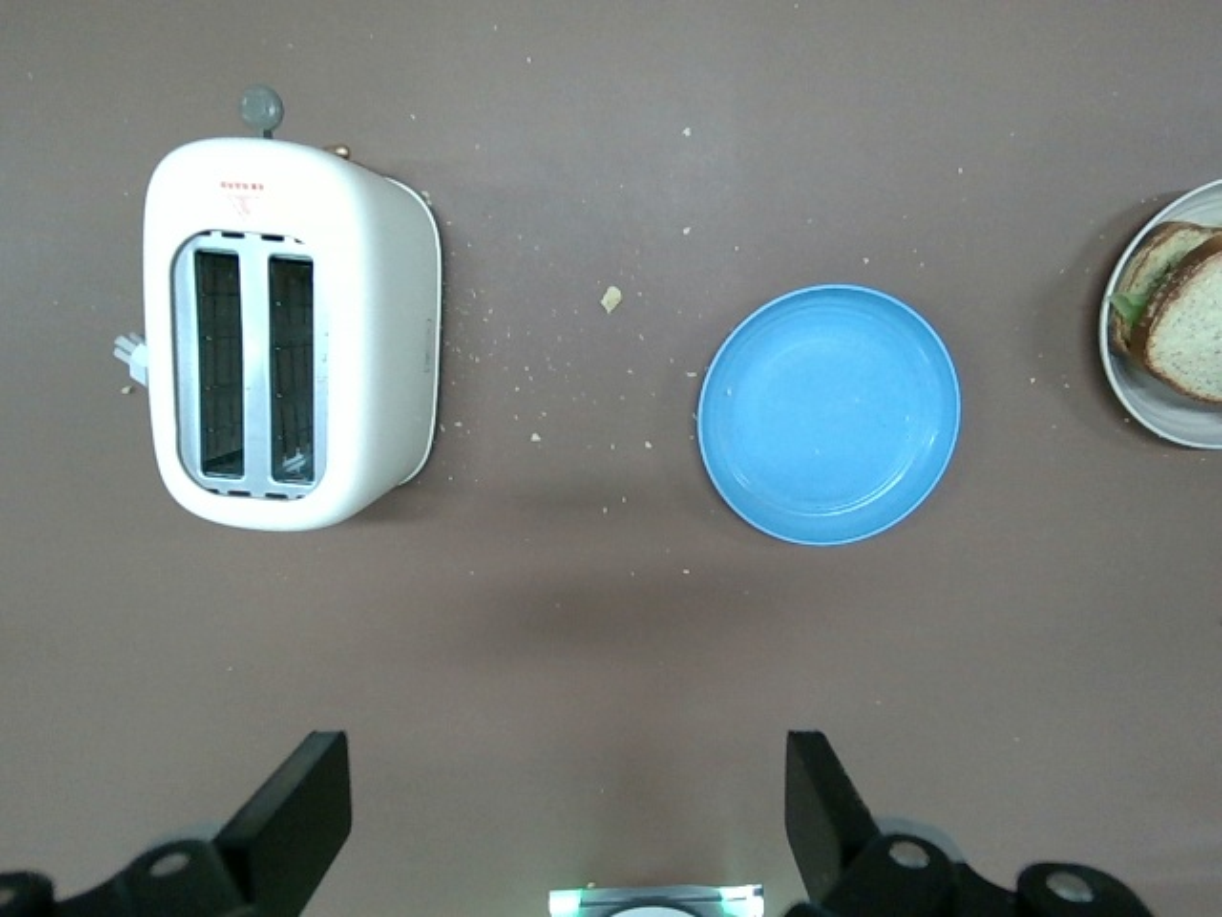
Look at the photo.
Operator: Provide the 3D position vector of the slice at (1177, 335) in the camera's frame, axes x right, y up, z forward, in mm.
Robot: (390, 91, 511)
